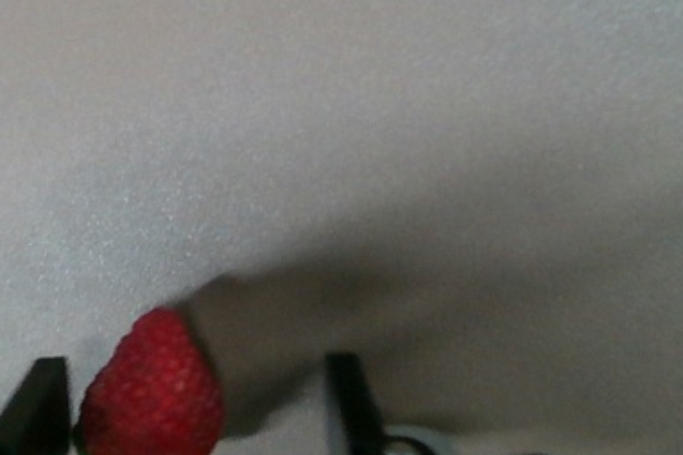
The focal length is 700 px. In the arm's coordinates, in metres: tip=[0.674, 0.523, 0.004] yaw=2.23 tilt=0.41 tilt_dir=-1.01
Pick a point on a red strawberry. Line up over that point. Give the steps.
Red strawberry: at (149, 430)
Where the gripper would land: (197, 385)
Offset right in the picture: about 0.004 m
Offset up in the picture: about 0.004 m
Picture right, in the arm's axes = (cos(yaw), sin(yaw)) = (cos(2.23), sin(2.23)) = (-0.612, 0.790)
Picture up, in the arm's axes = (-sin(yaw), cos(yaw)) = (-0.790, -0.612)
Move = offset right * picture right + offset up * picture up = 0.004 * (-0.612, 0.790) + 0.004 * (-0.790, -0.612) = (-0.006, 0.001) m
New position = tip + move = (0.674, 0.523) + (-0.006, 0.001) = (0.668, 0.524) m
Distance to move = sqrt((-0.006)^2 + 0.001^2) = 0.006 m
Lined up before the move (within 0.02 m)? 0.006 < 0.02, so yes
